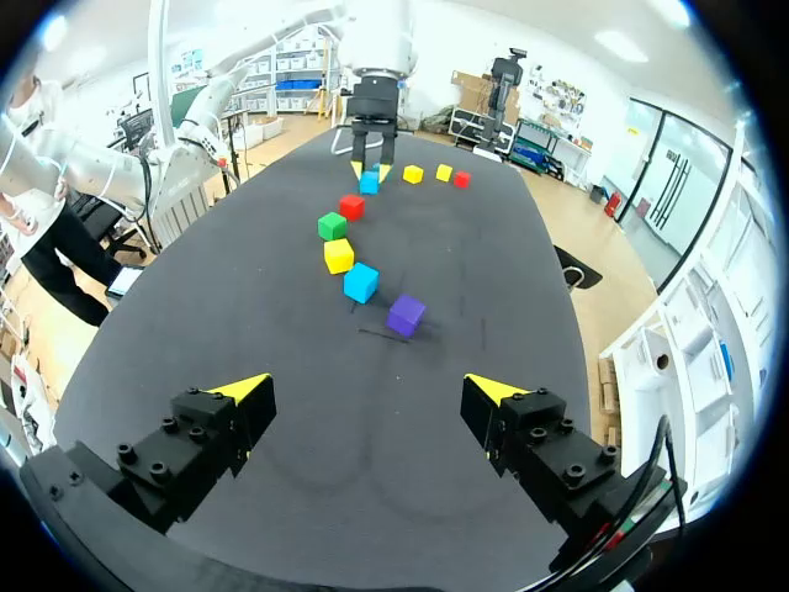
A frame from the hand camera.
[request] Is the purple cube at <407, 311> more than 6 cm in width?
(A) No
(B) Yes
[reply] (A) No
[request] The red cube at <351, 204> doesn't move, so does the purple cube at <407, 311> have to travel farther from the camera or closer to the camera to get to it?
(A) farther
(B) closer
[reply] (A) farther
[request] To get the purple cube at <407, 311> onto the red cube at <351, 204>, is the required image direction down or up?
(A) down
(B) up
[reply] (B) up
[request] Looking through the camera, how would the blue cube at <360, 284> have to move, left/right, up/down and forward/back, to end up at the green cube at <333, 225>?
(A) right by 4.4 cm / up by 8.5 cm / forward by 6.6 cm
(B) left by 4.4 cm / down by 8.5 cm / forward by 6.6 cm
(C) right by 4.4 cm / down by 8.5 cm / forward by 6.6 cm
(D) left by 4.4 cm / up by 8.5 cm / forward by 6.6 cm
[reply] (D) left by 4.4 cm / up by 8.5 cm / forward by 6.6 cm
